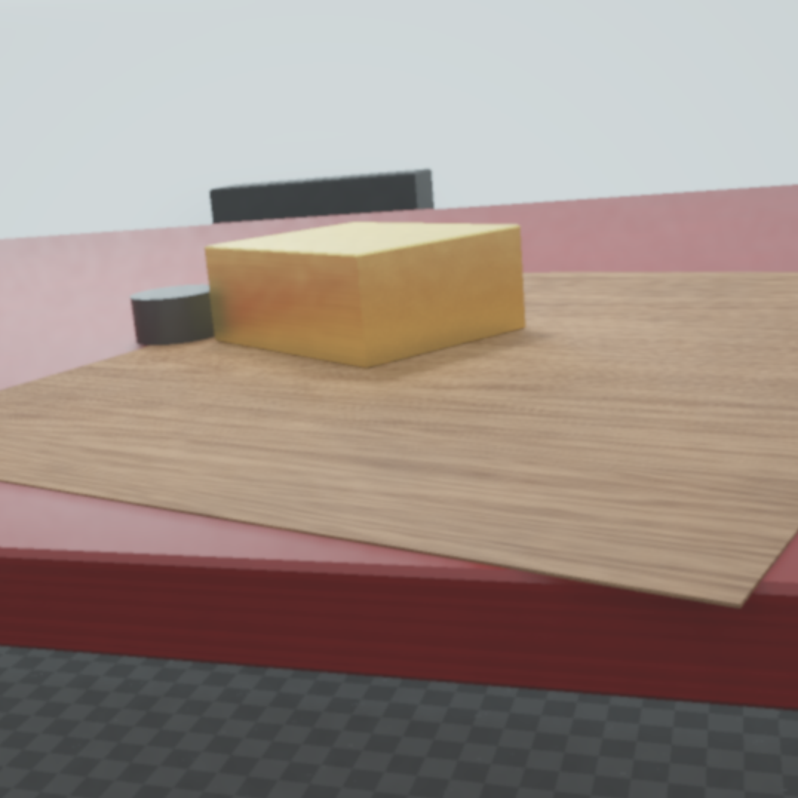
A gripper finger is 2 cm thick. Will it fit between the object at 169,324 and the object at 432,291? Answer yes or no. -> no
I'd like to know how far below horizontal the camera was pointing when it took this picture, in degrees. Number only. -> 14
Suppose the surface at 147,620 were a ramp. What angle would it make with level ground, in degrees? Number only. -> 90
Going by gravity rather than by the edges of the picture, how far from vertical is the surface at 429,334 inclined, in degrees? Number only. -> 0
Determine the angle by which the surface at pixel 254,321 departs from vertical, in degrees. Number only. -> 0
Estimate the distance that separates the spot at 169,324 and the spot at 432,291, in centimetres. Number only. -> 15
